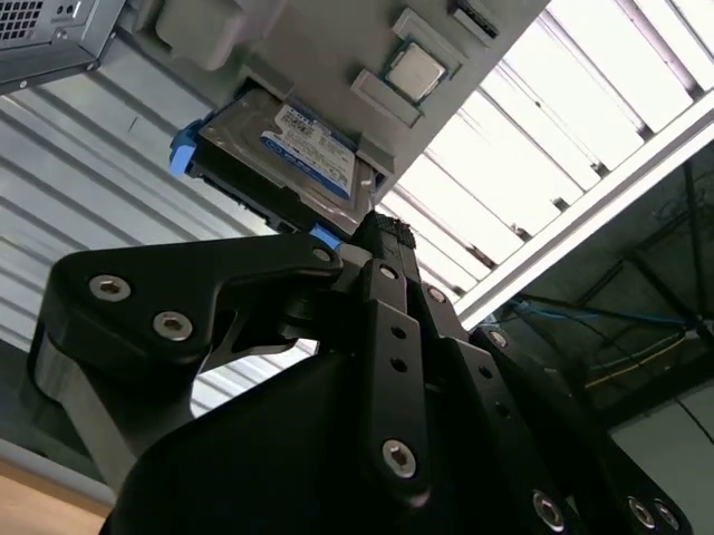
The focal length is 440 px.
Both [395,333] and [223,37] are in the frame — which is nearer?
[395,333]

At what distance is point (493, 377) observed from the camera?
0.093 metres

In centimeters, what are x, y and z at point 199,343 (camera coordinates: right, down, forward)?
(-2.5, 1.3, 7.2)

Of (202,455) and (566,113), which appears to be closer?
(202,455)

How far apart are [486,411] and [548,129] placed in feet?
1.056

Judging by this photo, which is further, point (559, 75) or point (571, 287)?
point (571, 287)

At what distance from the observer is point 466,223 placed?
0.390 metres

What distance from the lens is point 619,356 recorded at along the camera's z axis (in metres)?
1.474

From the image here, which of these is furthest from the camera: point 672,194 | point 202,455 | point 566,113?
point 672,194

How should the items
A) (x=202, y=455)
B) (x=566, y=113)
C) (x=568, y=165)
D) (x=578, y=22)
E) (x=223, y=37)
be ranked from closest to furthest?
(x=202, y=455)
(x=223, y=37)
(x=578, y=22)
(x=566, y=113)
(x=568, y=165)

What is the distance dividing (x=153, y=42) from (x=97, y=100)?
9.7 centimetres

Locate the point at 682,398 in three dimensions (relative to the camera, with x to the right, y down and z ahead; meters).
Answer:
(1.132, 0.461, 1.512)

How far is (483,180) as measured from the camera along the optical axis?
14.48 inches

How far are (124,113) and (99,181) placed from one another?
0.230ft

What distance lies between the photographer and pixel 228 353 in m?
0.098

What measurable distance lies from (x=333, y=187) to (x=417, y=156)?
12.7 centimetres

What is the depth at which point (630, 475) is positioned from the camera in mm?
85

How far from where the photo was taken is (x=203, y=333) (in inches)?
2.90

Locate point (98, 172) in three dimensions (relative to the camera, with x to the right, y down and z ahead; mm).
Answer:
(-221, -81, 380)

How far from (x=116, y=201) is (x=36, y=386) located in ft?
1.179

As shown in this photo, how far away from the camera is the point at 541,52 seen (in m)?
0.315

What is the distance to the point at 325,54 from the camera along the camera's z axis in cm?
31.4

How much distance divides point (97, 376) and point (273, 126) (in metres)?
0.213
